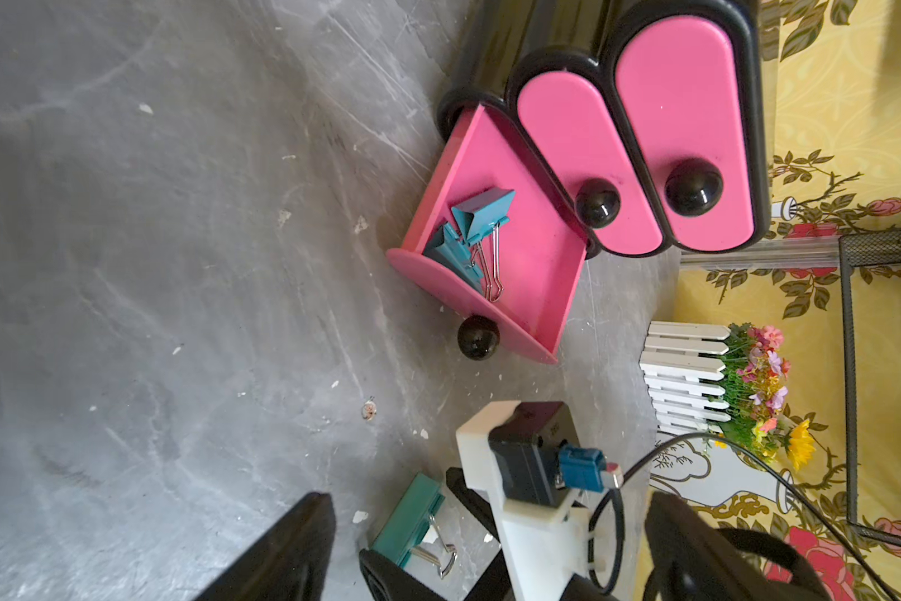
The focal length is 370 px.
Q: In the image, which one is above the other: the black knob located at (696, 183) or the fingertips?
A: The black knob located at (696, 183)
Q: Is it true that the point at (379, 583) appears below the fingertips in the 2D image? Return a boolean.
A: True
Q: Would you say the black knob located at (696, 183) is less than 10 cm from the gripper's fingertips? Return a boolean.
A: False
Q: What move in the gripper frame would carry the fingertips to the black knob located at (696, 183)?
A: 12.0 cm to the right, then 4.9 cm up, then 15.4 cm forward
